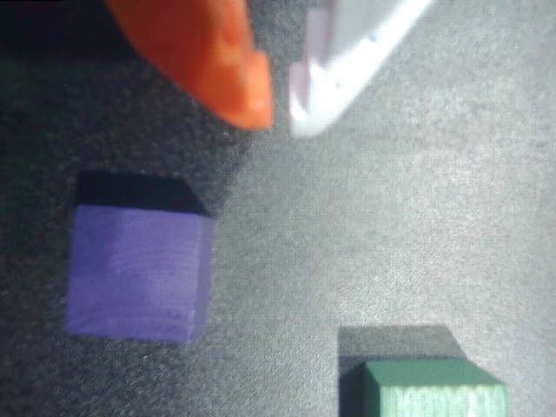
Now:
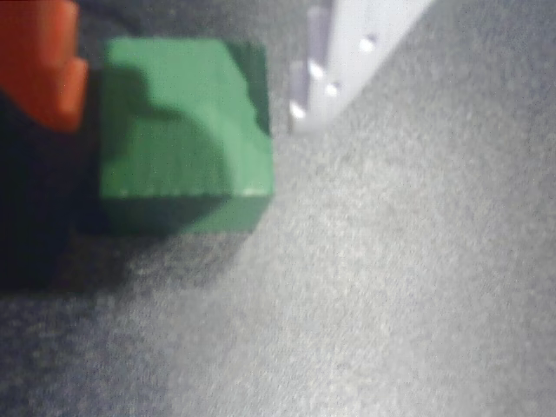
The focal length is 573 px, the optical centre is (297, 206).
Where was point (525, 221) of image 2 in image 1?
out of view
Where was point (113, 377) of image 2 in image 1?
out of view
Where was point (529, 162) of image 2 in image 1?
out of view
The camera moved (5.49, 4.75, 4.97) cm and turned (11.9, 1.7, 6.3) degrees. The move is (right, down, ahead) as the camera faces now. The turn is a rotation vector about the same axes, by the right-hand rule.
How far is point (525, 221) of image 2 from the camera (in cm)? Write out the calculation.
Match in image 1: out of view, so can't triangulate
Depth ≈ 6.7 cm
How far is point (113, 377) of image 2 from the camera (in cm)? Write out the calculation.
Match in image 1: out of view, so can't triangulate
Depth ≈ 5.2 cm
